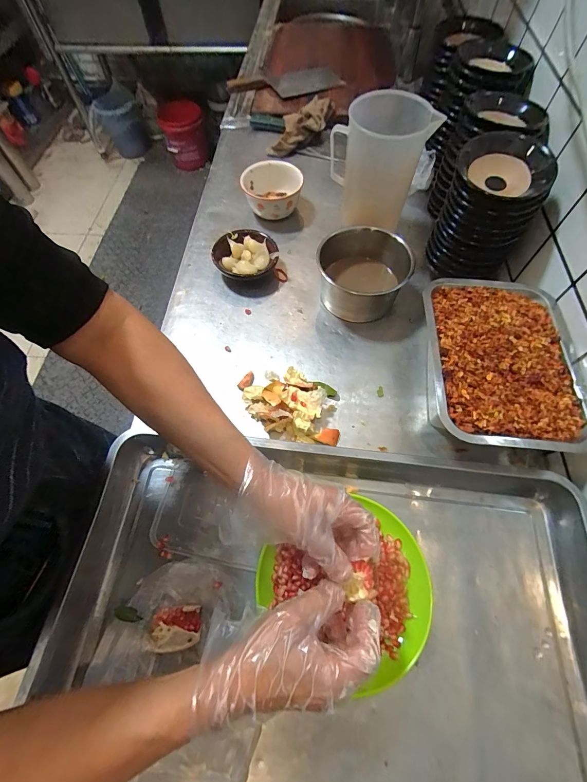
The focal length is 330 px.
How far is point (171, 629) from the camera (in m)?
0.339
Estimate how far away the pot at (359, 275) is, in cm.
58.1
